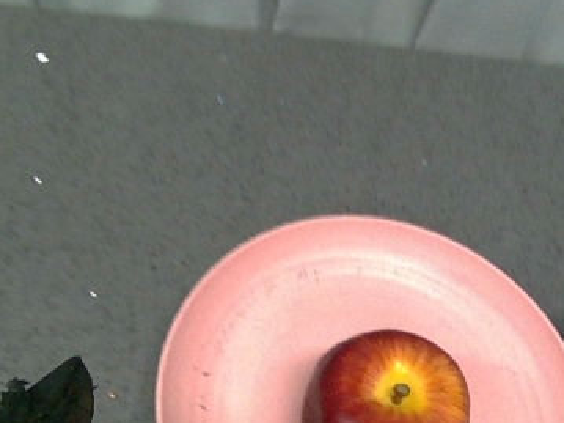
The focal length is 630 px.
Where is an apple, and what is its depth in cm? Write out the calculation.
Position in the image: (388, 398)
Opposite edges: (302, 418), (468, 418)
Span in the image = 468 - 302 = 166 px
Real span ~ 7.2 cm
Distance from the camera = focal length * real span / span in the image = 630 * 7.2 / 166 = 27.3 cm
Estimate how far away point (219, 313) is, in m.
0.35
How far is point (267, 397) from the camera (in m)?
0.34
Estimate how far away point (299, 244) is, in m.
0.38
